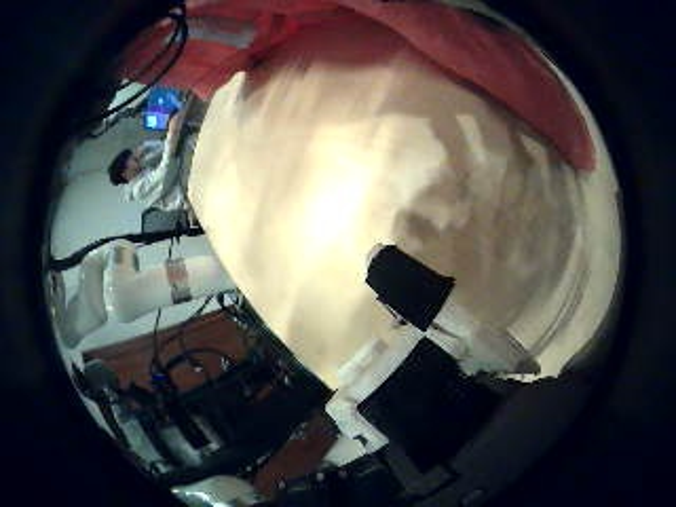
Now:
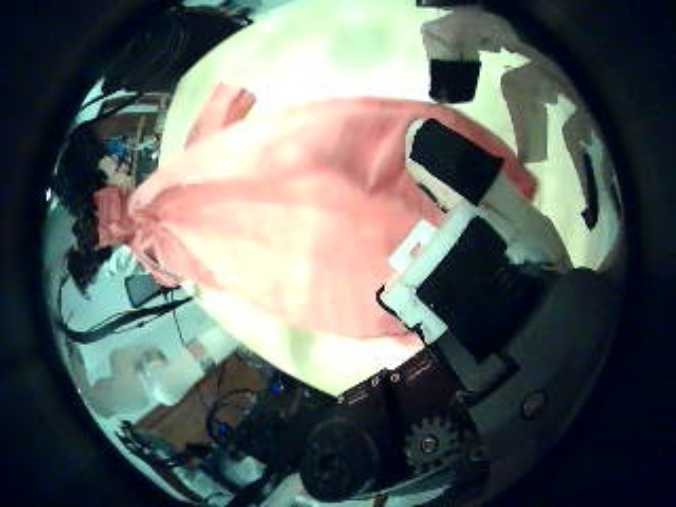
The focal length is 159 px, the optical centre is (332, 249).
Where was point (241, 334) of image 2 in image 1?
[237, 265]
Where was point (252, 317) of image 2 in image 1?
[261, 232]
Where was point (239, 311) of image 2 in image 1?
[248, 225]
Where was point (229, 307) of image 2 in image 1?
[237, 221]
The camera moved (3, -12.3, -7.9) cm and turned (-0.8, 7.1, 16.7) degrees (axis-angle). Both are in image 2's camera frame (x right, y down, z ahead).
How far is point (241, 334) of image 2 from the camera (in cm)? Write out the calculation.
Match in image 1: (237, 265)
Lens distortion: too large to triangulate
Depth by eye ≈ 31.0 cm
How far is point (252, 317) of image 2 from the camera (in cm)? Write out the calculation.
Match in image 1: (261, 232)
Lens distortion: too large to triangulate
Depth by eye ≈ 26.6 cm
